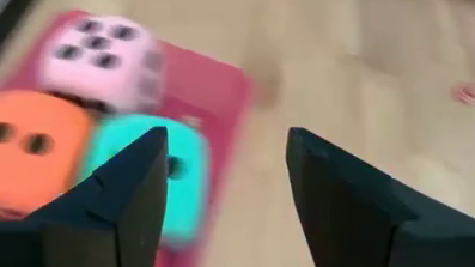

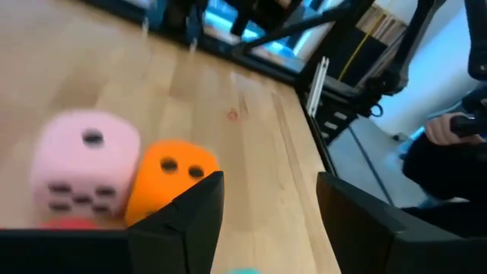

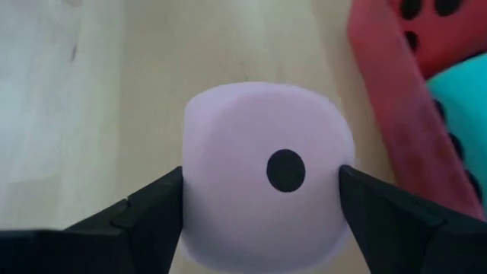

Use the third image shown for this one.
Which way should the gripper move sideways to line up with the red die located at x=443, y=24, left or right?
right

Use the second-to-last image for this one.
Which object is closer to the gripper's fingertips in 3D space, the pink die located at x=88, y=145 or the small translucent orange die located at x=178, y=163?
small translucent orange die

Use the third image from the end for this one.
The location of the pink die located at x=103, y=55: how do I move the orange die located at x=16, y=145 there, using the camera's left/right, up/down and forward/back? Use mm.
right: 48, then up: 61, then forward: 43

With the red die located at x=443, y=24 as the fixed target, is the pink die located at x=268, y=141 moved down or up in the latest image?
up

